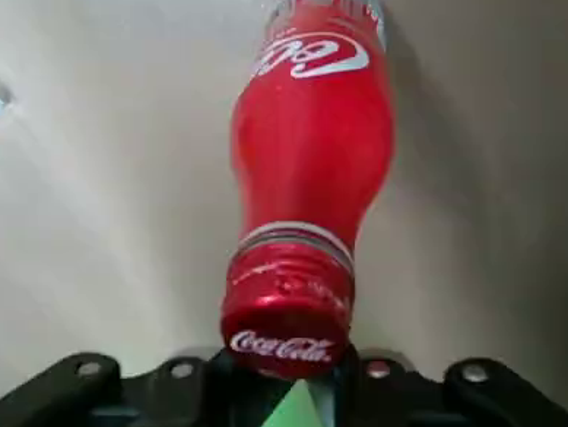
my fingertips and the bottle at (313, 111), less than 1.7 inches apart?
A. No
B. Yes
A.
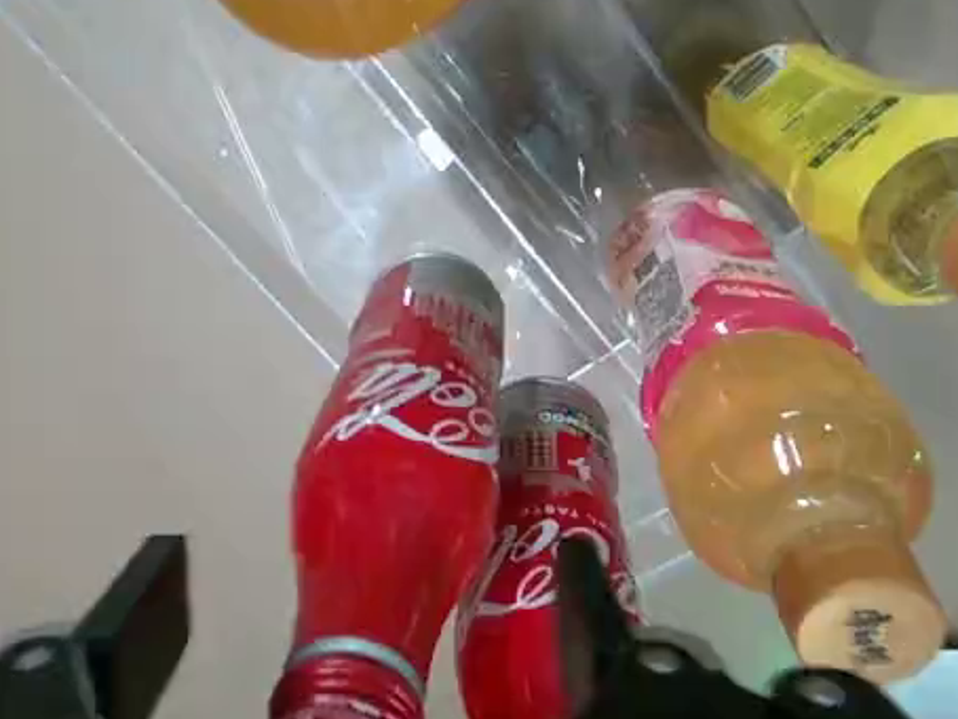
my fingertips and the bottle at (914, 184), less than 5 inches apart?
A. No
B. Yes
A.
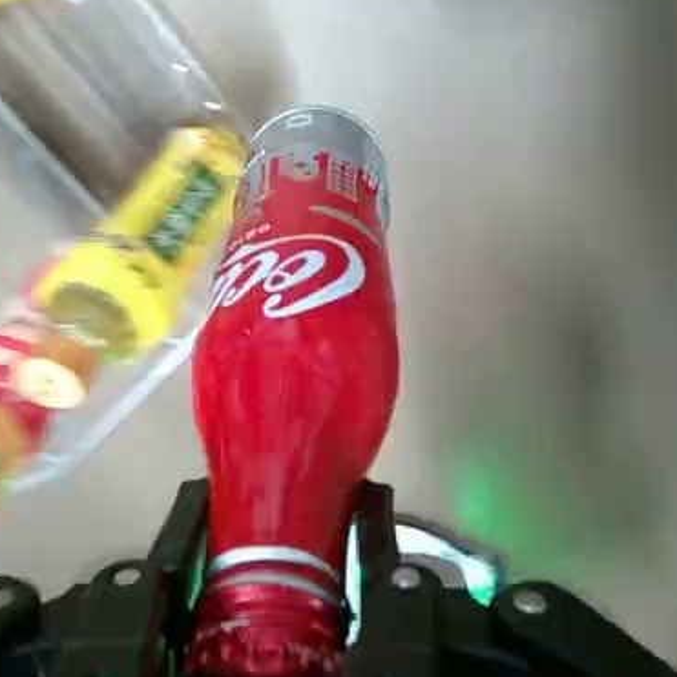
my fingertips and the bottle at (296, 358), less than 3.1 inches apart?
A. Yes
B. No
A.
